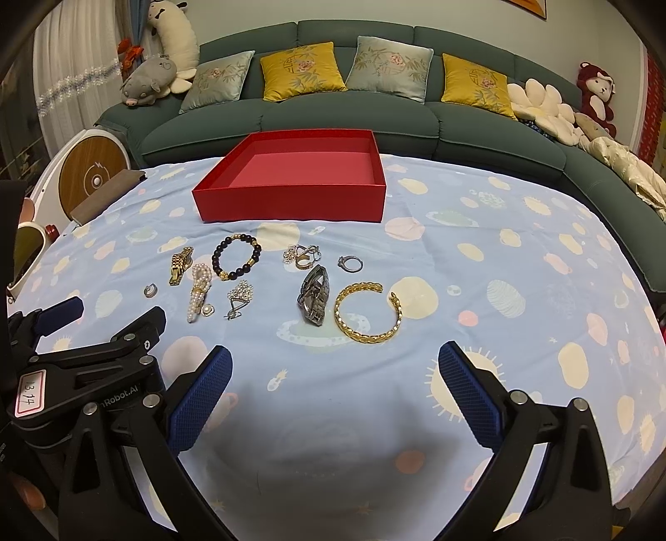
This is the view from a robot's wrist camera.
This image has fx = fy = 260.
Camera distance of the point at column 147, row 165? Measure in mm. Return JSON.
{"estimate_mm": 1002}
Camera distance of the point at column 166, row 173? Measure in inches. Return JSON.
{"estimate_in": 18.0}
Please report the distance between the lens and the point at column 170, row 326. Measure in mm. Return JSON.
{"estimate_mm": 203}
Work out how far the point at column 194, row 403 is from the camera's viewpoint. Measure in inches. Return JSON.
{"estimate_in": 2.8}
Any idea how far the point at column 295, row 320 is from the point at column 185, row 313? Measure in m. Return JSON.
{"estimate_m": 0.110}
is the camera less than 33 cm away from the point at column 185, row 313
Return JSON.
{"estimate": true}
